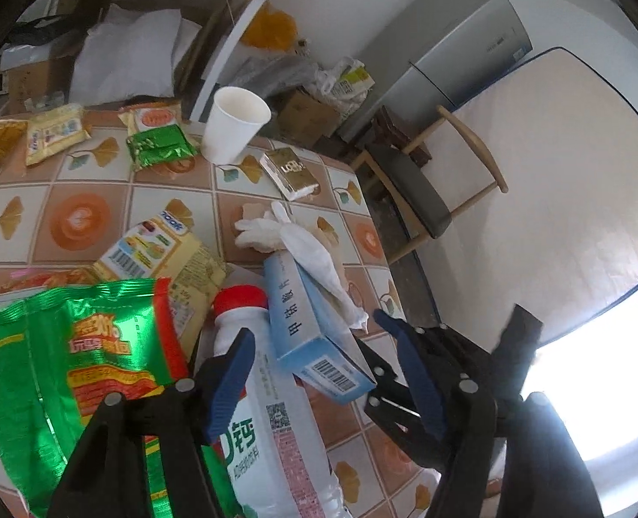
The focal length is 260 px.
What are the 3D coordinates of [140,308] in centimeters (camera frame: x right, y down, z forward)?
(-8.9, 2.4, 10.8)

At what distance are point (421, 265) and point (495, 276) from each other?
0.45m

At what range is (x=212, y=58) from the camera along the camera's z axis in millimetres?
946

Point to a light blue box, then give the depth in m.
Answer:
(309, 332), 0.135 m

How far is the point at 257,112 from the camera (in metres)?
0.28

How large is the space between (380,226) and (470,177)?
1.984 ft

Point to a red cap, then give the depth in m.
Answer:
(241, 297), 0.170 m

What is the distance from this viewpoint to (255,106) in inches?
10.75

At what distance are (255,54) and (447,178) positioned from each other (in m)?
1.27

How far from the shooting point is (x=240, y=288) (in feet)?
0.57

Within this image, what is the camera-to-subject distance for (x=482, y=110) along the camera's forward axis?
1191 mm

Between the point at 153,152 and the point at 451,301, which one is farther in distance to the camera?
the point at 451,301

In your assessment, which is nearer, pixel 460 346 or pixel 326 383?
pixel 326 383

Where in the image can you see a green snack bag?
[64, 366]

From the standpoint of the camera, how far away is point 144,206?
0.22 metres

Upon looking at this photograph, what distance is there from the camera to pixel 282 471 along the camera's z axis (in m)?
0.10

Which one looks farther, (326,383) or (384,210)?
(384,210)

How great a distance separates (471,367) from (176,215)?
1.023ft

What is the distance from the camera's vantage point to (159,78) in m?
0.81

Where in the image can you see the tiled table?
[78, 221]

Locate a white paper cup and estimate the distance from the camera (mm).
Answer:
(234, 124), 249 mm

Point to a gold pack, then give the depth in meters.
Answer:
(290, 171), 0.336 meters

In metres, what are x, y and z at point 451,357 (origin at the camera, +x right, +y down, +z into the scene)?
(0.123, 0.090, 0.209)
